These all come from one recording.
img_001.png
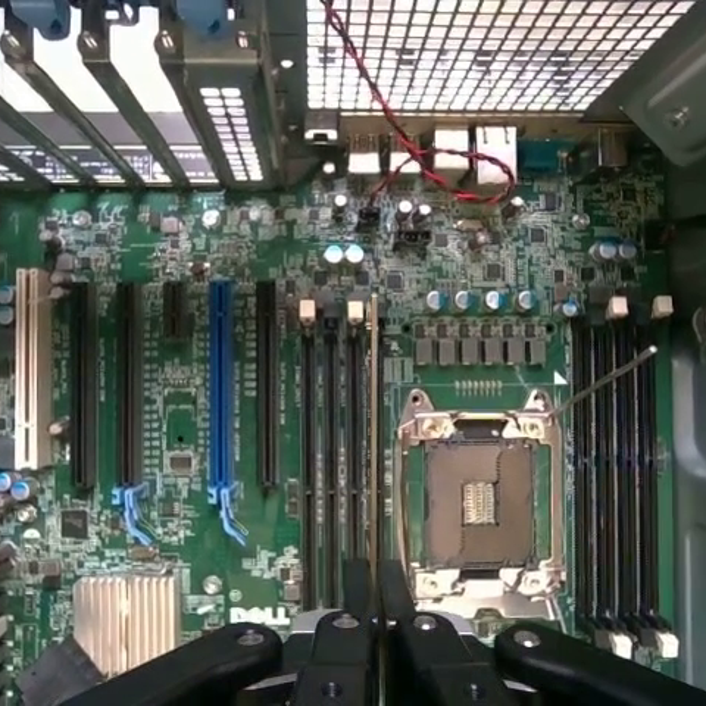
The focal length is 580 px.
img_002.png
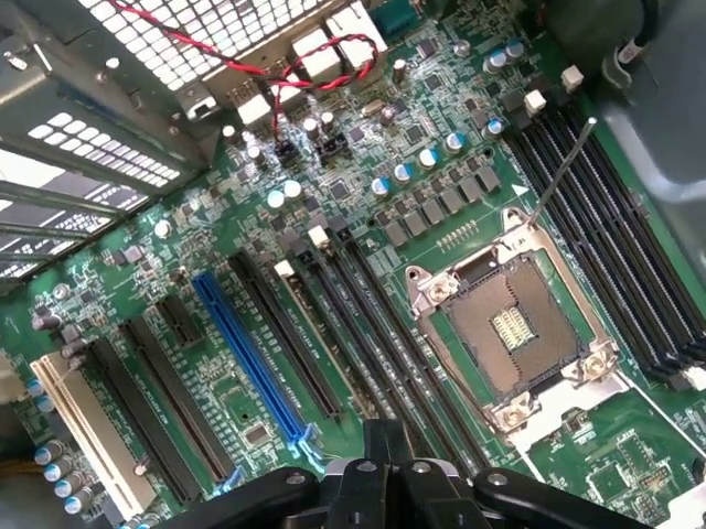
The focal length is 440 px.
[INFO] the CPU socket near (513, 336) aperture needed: 7.8 centimetres
